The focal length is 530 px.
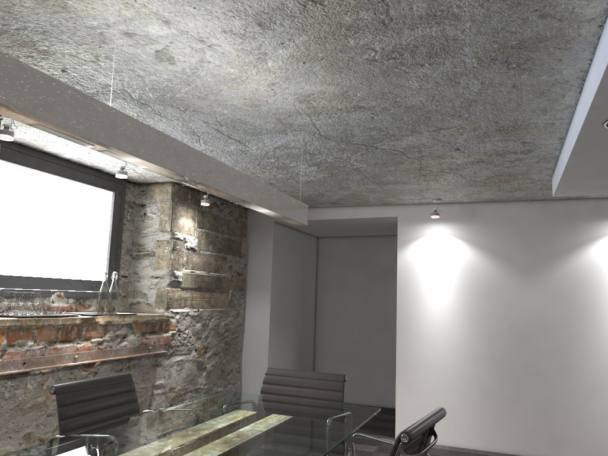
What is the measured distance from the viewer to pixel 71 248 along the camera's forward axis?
3800mm

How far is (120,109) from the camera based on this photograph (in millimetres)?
2675

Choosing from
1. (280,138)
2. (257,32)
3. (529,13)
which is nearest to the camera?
(529,13)

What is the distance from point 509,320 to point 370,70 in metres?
3.19

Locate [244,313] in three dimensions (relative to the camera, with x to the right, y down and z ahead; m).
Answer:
(-0.62, 0.89, 5.46)

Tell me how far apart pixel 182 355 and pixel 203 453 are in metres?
2.74

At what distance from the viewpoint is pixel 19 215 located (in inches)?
134

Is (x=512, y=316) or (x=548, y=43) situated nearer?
(x=548, y=43)

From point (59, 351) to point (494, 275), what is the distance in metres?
3.49

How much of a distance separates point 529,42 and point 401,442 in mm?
1421

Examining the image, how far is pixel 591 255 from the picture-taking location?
4.39m

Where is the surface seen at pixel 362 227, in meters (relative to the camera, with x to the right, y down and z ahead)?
(0.64, 0.00, 5.80)

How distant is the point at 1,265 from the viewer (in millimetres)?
3272

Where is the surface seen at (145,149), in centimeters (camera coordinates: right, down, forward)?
(-48, -24, 159)

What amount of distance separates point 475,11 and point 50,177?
304 cm

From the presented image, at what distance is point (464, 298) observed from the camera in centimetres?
470

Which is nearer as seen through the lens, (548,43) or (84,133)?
(84,133)

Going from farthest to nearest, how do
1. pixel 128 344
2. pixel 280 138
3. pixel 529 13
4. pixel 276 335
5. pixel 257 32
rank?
pixel 276 335 > pixel 128 344 > pixel 280 138 > pixel 257 32 > pixel 529 13

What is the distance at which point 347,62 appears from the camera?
6.73ft

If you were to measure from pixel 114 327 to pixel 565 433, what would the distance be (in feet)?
11.9

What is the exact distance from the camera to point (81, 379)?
334 centimetres

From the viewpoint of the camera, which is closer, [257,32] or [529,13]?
[529,13]

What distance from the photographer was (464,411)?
4.57m
